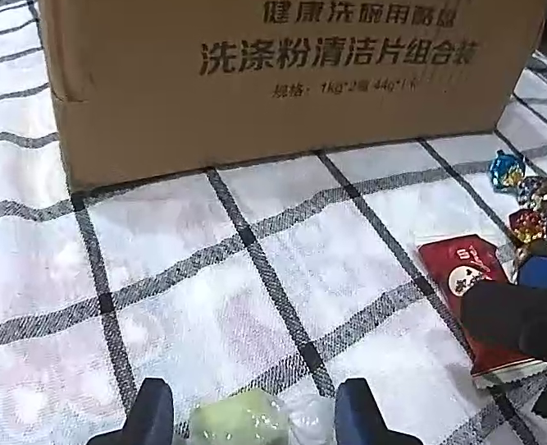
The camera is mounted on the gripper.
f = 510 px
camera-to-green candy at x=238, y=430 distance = 0.124 m
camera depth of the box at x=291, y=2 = 0.166 m
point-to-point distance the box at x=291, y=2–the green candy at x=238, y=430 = 0.139 m
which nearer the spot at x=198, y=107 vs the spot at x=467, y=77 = The spot at x=198, y=107
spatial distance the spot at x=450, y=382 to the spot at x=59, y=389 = 0.124 m
